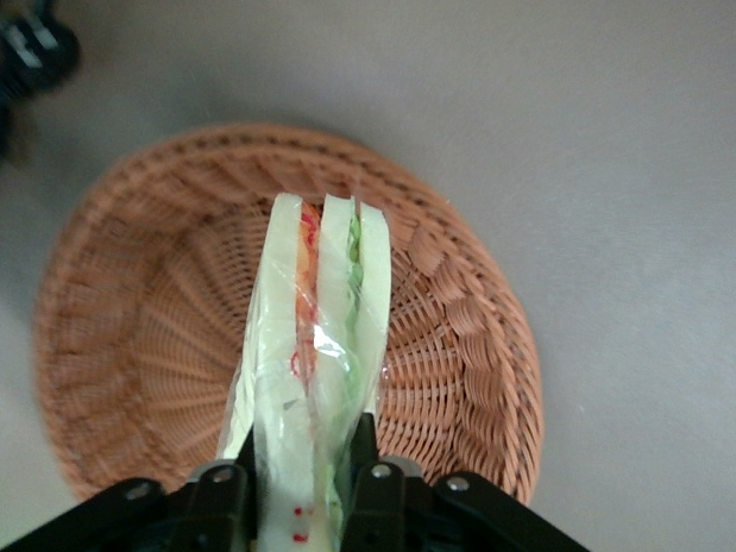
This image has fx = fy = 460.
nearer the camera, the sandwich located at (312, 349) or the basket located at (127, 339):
The sandwich.
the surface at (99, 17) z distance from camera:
286 millimetres.
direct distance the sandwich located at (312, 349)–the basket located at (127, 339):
215 millimetres.
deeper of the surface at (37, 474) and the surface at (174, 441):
The surface at (37, 474).
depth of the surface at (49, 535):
91 millimetres.
